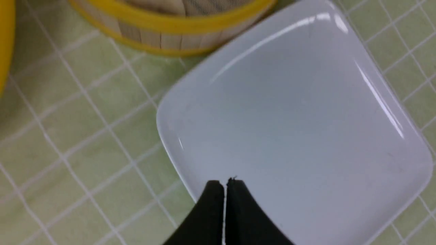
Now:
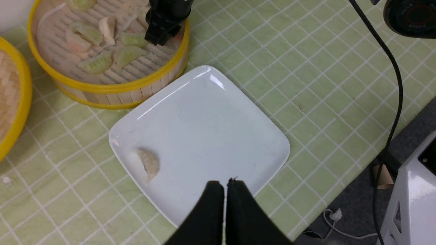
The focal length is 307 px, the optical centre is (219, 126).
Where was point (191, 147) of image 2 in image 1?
[281, 146]
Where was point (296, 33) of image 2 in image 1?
out of view
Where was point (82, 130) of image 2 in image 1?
[108, 94]
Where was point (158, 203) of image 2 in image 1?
hidden
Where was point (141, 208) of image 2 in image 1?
hidden
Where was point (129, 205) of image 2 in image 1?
hidden
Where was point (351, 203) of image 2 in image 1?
hidden
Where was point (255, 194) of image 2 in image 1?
[371, 235]
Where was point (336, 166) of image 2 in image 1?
out of view
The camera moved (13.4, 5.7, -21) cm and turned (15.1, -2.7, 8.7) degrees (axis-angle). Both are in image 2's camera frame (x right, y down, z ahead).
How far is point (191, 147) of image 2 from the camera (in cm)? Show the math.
Match in image 1: (281, 146)
Lens distortion: small
Corrected for the turn = (281, 146) rotated by (-15.1, 2.7, -8.7) degrees = (309, 219)
Parallax in x = 309 - 191 = 118 px
Pixels from centre = 309 - 219 = 90 px
Depth = (focal length × move right - pixels from centre × move ahead) / parallax = (307 × 13.4 - 90 × (-21)) / 118 = (4113.8 - (-1890)) / 118 = 6003.8 / 118 = 50.9 cm
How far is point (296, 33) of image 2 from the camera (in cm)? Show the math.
Match in image 1: out of view, so can't triangulate
Depth ≈ 63.7 cm
